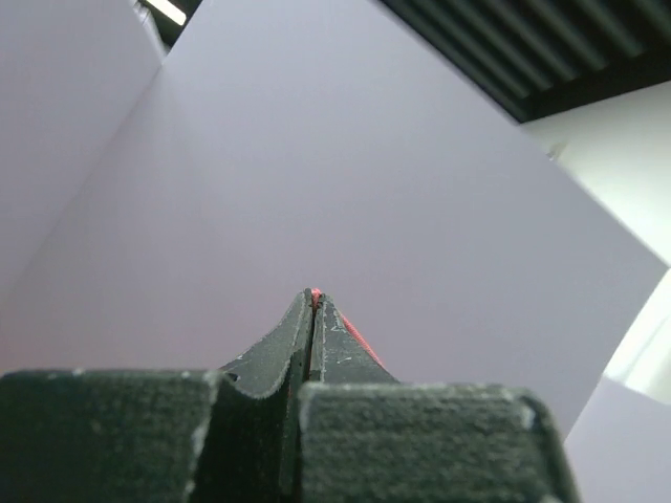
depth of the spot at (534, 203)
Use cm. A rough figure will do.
~87 centimetres
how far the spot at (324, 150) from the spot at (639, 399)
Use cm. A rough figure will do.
~110 centimetres
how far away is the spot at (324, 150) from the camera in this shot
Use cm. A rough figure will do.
~78 centimetres
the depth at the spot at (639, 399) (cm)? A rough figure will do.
~112 centimetres
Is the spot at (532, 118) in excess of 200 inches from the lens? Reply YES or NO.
NO
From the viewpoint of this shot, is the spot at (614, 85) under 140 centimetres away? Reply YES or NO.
NO
